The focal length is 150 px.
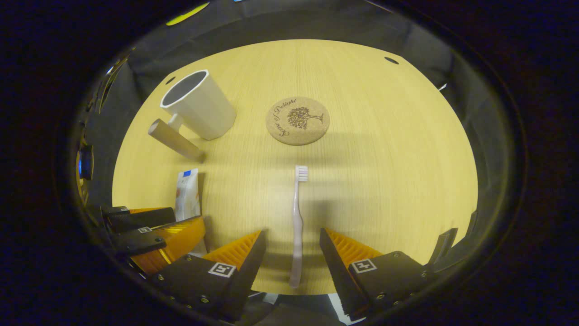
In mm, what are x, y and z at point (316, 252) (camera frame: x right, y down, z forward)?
(30, 114, 141)

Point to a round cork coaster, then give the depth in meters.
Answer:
[297,120], 0.187 meters

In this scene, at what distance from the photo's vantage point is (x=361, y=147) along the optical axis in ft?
0.57

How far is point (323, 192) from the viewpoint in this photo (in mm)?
162

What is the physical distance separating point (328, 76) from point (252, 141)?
201 millimetres

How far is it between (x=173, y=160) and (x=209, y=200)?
0.12m

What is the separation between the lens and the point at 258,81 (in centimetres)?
22.6

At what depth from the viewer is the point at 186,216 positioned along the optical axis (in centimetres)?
13.3

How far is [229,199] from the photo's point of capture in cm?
16.8

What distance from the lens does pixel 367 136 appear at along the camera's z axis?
0.580 feet

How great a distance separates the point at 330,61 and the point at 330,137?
24.1 cm

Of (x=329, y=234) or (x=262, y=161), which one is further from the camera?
(x=262, y=161)

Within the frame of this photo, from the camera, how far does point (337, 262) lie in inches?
3.08

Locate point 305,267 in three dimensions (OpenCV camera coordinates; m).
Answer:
(0.018, 0.138, 0.135)

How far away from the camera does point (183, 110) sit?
117 millimetres

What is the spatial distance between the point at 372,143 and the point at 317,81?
158 millimetres

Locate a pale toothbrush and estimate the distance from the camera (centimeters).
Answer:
[296, 226], 14.8 centimeters

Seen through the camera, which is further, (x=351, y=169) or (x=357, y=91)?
(x=357, y=91)

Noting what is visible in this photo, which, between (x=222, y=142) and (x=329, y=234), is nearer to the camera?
(x=329, y=234)
